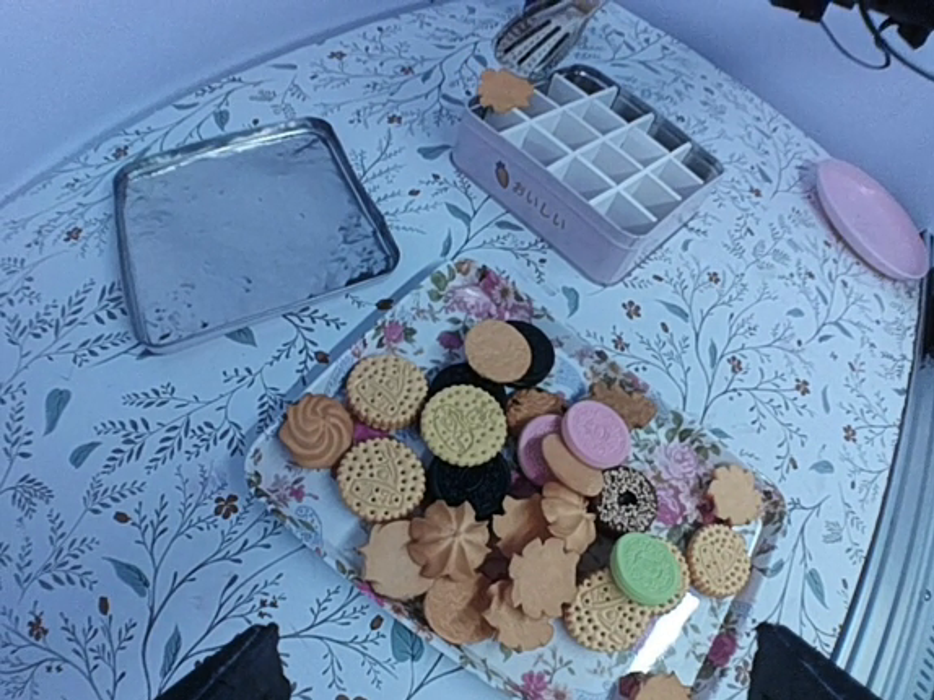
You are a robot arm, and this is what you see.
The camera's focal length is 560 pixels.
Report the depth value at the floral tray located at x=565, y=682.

10.7 inches.

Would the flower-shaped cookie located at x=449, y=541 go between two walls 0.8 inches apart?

Nope.

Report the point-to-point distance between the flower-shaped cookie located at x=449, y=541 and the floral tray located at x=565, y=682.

4.1 inches.

